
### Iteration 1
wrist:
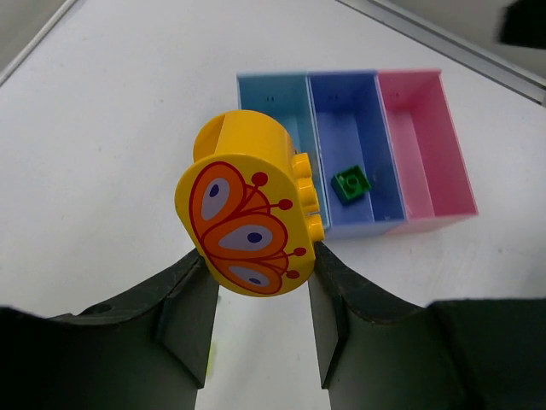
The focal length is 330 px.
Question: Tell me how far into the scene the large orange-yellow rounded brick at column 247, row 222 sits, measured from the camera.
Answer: I'd estimate 4.1 in.

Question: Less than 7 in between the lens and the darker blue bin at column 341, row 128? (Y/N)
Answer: N.


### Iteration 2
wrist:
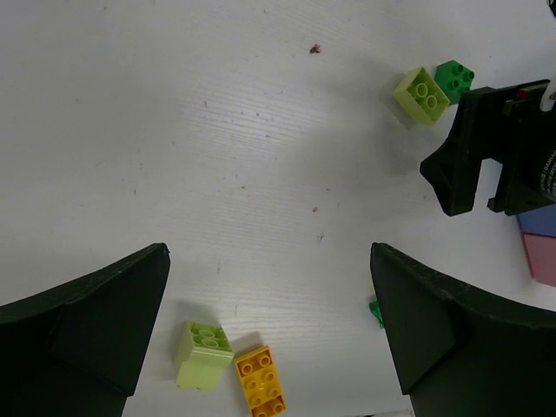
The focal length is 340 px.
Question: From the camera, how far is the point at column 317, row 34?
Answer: 11.7 in or so.

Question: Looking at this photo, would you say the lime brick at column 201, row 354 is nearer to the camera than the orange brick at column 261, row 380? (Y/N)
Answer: Y.


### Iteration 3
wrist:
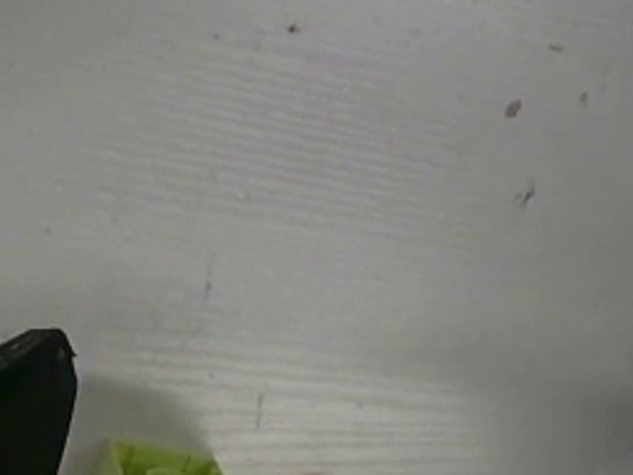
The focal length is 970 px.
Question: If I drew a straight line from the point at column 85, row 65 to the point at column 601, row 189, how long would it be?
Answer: Looks like 6.2 in.

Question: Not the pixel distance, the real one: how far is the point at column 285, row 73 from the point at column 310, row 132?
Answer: Somewhere around 0.7 in.

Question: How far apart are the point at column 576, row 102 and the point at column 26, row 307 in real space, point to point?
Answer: Roughly 6.6 in.

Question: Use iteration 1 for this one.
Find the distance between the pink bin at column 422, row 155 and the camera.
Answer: Approximately 16.0 in.


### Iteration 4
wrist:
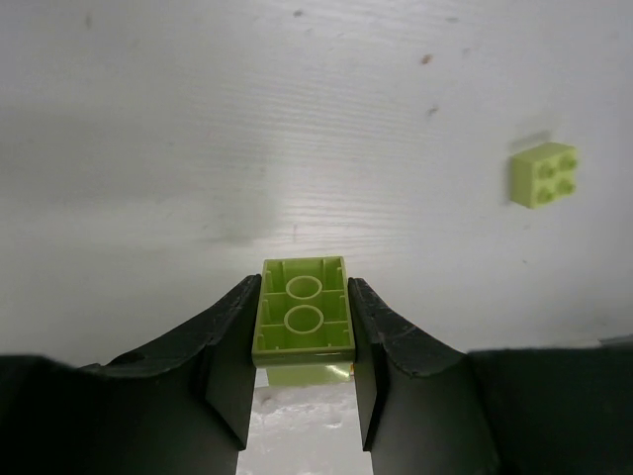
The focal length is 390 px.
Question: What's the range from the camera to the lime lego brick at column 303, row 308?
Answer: About 5.0 in.

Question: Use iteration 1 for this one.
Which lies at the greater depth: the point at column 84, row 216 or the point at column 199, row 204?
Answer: The farther one is the point at column 84, row 216.


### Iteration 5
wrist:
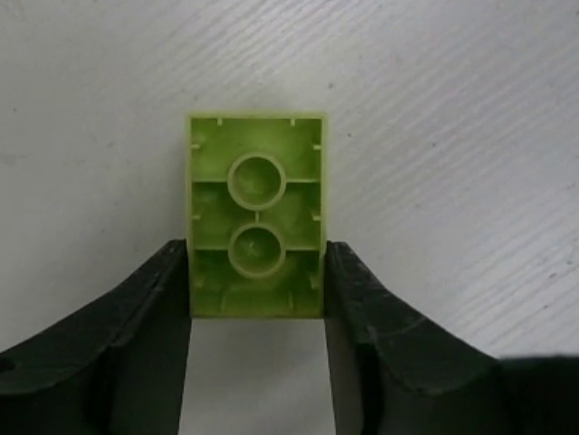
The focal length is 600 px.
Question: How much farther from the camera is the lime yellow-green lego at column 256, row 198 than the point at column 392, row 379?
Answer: Roughly 2.8 in farther from the camera.

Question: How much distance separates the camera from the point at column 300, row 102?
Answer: Looks like 6.0 in.

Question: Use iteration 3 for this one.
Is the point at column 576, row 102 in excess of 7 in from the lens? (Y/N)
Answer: Y.

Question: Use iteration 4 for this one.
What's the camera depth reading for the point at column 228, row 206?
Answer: 7.7 in.


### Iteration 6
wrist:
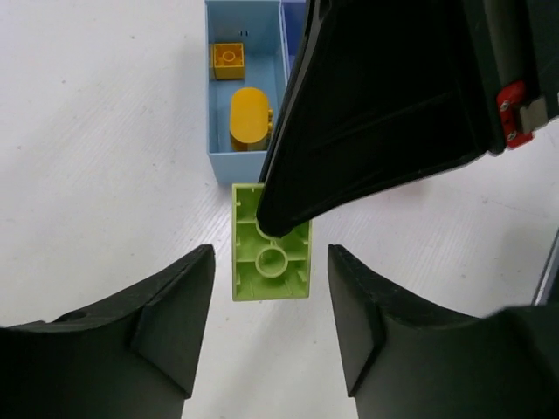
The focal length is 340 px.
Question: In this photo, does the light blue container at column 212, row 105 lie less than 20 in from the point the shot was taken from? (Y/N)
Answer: Y.

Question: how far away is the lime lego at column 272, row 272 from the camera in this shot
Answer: It's about 5.9 in away.

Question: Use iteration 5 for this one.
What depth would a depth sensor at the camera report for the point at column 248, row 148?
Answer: Depth: 5.4 in.

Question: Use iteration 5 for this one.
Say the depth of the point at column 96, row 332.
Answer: Roughly 3.5 in.

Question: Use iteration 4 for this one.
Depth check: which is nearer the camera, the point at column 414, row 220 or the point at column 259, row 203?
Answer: That's the point at column 259, row 203.

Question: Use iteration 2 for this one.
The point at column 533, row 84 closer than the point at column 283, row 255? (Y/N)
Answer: Y.

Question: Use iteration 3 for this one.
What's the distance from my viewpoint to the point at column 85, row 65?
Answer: 9.5 in.

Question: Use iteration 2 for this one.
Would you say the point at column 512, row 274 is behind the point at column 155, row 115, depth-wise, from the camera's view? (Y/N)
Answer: Y.

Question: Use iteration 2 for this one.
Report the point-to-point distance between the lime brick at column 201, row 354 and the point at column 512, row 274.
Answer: My estimate is 15.3 in.

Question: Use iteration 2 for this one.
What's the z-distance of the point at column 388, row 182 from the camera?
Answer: Depth: 13.4 in.

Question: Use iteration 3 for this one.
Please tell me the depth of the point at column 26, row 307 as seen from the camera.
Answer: Estimated at 9.8 in.

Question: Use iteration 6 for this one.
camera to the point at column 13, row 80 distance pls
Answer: The camera is 14.6 in from the point at column 13, row 80.

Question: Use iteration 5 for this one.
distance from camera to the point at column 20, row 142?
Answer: It's about 6.0 in away.

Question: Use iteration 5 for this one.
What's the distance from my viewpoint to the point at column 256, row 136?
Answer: About 5.4 in from the camera.

